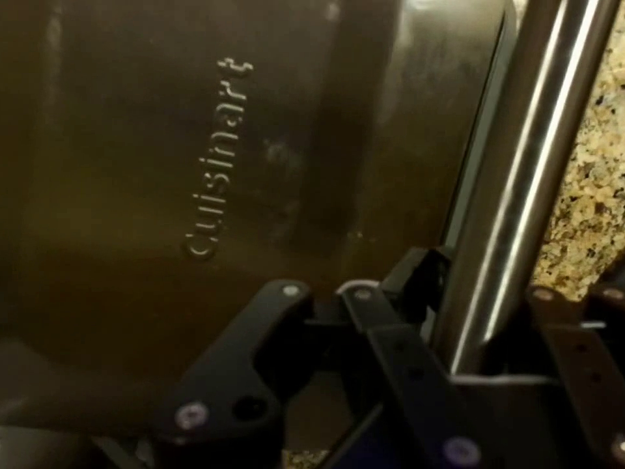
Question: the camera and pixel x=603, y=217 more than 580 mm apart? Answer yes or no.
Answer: no

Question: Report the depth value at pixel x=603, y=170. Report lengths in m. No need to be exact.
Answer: About 0.40 m from the camera.

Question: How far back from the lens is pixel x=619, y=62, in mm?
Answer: 376 mm or so.

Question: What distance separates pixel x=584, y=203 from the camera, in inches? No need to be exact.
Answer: Its depth is about 16 in.

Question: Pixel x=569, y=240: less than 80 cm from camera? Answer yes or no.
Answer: yes

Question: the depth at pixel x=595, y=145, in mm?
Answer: Pixel x=595, y=145 sits about 391 mm away.

